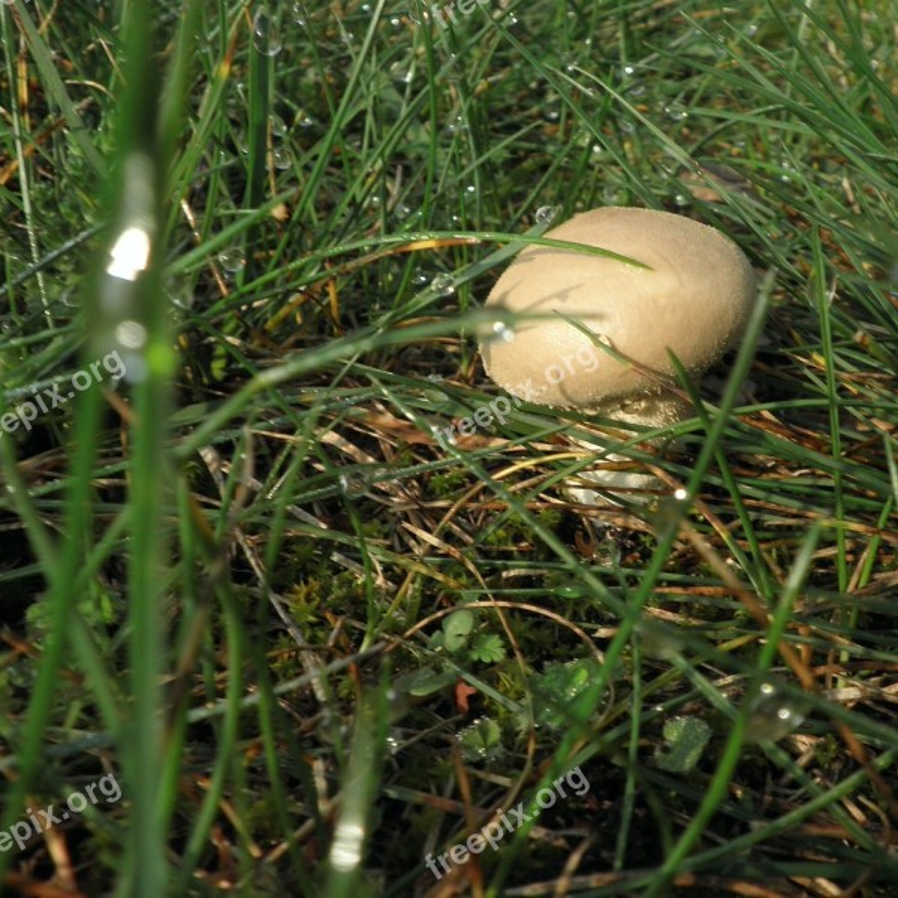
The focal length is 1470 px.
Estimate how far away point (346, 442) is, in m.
0.24
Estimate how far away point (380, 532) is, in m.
0.23
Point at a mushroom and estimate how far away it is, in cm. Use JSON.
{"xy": [618, 315], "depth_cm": 21.6}
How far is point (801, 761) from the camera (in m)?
0.19
